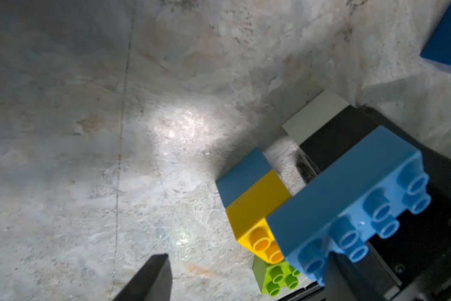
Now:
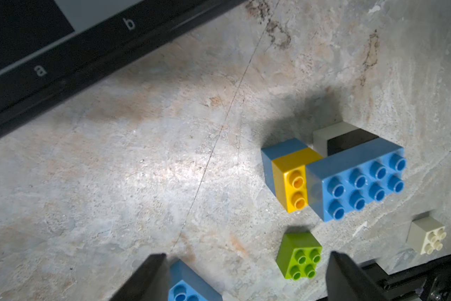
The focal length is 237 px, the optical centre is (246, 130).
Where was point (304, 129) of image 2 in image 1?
[260, 126]
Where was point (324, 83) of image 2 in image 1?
[281, 51]
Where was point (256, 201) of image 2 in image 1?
[208, 225]
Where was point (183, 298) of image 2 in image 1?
out of view
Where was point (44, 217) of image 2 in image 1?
out of view
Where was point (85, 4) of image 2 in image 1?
out of view
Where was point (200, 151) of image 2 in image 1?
[98, 195]
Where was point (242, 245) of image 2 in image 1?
[204, 268]
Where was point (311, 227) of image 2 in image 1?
hidden
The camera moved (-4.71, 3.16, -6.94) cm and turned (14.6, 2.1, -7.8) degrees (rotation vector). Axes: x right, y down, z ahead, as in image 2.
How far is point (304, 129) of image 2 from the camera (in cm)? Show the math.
In image 1: (260, 126)
Lens distortion: small
Corrected for the turn = (260, 126) rotated by (-14.6, -2.1, 7.8) degrees = (248, 189)
Shift in y = 189 - 129 = 60 px
Pixels from centre = 189 - 130 = 59 px
Depth = (focal length * move down - pixels from centre * move ahead) / shift = (237 * 3.16 - 59 * (-6.94)) / 60 = (748.92 - (-409.46)) / 60 = 1158.38 / 60 = 19.3 cm
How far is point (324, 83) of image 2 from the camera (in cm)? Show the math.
In image 1: (281, 51)
Lens distortion: small, but non-square pixels can throw off triangulation
Depth by eye ~ 18.8 cm
